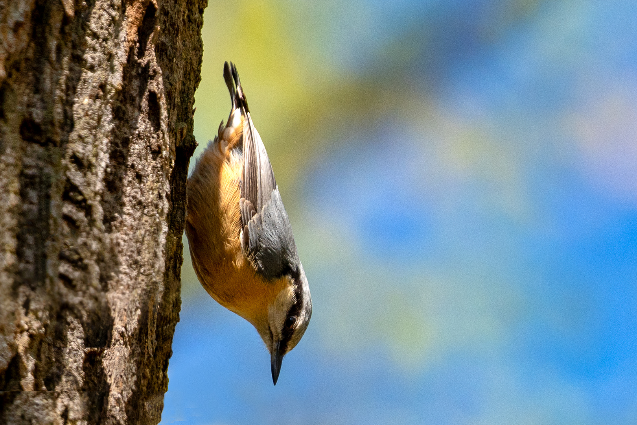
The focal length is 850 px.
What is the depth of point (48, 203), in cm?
21.1
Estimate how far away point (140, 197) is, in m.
0.230
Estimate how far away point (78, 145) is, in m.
0.217
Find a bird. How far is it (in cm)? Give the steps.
Position in the image: (246, 232)
Edges: (225, 64), (276, 380)
Span in the image = √((276 − 225)² + (380 − 64)²) = 320 px
Actual span ≈ 12.9 cm
Distance = focal length × actual span / span in the image = 850 × 12.9 / 320 = 34.3 cm
